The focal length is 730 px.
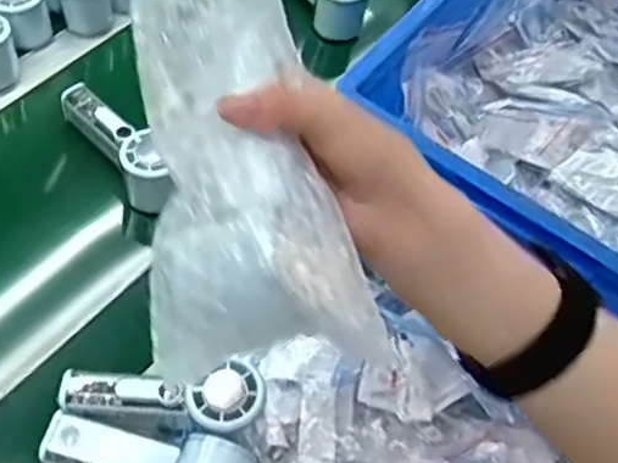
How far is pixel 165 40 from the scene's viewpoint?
0.294 meters

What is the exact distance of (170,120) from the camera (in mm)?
301

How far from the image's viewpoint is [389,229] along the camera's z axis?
1.101ft

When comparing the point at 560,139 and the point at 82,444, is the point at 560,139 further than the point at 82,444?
Yes

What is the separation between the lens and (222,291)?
11.18 inches

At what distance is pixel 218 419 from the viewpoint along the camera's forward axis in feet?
1.700

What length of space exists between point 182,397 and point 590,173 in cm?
39.5

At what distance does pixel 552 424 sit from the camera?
371 mm

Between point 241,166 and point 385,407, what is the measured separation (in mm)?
344

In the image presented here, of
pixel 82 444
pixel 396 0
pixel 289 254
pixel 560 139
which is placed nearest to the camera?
pixel 289 254

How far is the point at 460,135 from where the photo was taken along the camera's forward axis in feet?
2.332

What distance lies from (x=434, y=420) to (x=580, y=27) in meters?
0.452

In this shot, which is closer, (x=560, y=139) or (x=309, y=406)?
(x=309, y=406)

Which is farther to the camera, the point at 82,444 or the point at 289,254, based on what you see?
the point at 82,444

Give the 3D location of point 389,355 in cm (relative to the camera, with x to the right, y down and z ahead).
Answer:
(6.2, 9.9, 60.1)

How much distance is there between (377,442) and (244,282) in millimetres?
325

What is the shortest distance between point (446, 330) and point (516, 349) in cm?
3.2

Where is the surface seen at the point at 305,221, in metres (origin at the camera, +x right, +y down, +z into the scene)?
(-0.002, -0.004, 0.293)

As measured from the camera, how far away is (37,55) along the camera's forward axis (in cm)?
75.6

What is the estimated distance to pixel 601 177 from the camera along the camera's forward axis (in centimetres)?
66.4

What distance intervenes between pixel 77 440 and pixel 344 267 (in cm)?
31.4

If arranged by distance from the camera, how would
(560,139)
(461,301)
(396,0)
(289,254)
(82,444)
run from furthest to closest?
(396,0) → (560,139) → (82,444) → (461,301) → (289,254)

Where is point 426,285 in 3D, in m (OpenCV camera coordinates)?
(0.053, 0.025, 0.349)
